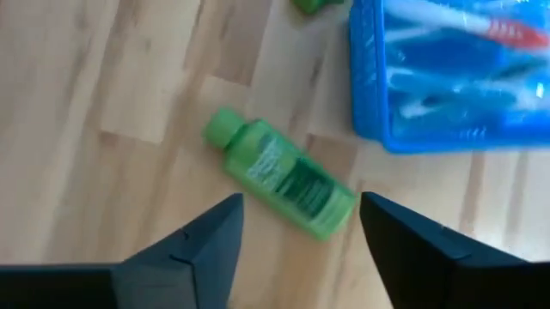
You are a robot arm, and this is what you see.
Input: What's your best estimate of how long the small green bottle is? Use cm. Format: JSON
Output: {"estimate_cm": 10.4}
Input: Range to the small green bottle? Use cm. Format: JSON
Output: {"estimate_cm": 16.2}
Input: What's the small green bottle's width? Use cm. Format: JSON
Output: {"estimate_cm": 3.8}
